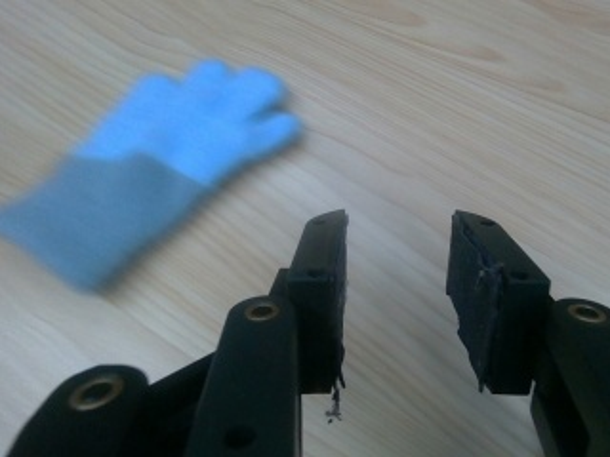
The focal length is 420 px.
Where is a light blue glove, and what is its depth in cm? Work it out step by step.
Position in the image: (191, 128)
Edges: (31, 254), (266, 72)
Apparent size = √((266 - 31)² + (254 - 72)²) = 297 px
Actual size ≈ 12.8 cm
Distance = focal length · actual size / apparent size = 420 · 12.8 / 297 = 18.1 cm
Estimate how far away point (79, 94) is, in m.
0.21
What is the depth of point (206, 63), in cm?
21.4
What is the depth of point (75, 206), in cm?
16.5
